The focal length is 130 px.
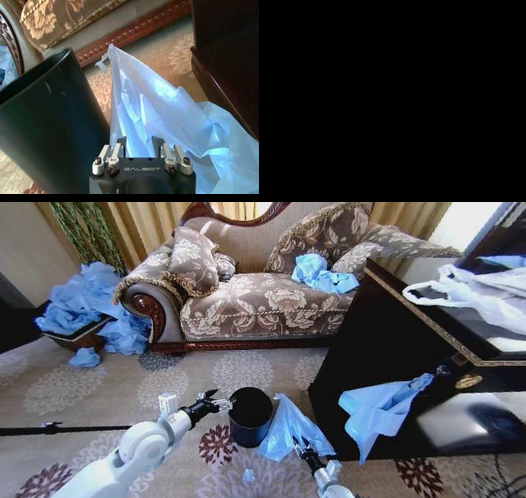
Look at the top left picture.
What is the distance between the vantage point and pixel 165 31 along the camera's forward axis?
881 millimetres

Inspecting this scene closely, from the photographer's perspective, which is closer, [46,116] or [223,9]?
[46,116]

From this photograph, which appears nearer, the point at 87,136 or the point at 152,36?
the point at 87,136

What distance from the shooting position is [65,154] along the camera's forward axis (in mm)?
275

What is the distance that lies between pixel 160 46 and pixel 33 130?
69.9 centimetres

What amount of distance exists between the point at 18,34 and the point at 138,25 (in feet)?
2.458

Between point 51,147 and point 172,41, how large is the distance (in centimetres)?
71.0

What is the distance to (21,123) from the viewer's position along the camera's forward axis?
226 mm

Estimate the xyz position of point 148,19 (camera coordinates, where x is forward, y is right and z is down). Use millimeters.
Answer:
(754, 105, -347)

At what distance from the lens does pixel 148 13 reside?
75.0 cm

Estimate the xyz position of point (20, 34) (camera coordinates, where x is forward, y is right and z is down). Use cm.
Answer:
(81.5, -69.0, -30.7)

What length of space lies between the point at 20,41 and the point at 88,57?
44.0cm

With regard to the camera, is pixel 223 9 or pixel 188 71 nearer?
pixel 223 9

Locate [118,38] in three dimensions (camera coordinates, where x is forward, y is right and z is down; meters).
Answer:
(0.803, -0.077, -0.280)

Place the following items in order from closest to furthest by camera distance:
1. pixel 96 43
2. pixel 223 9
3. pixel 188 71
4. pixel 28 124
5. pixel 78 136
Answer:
pixel 28 124 → pixel 78 136 → pixel 223 9 → pixel 188 71 → pixel 96 43

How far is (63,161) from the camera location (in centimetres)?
27.7

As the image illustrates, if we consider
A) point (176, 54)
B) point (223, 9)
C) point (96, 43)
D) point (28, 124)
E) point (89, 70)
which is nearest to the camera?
point (28, 124)

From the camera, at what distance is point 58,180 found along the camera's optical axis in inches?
11.45

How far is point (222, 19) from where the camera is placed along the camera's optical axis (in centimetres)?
41.8

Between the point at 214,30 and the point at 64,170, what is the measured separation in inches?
20.97

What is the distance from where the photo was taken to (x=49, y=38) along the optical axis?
752 mm

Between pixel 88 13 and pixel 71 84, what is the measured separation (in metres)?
0.525

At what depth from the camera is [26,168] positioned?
0.890 ft
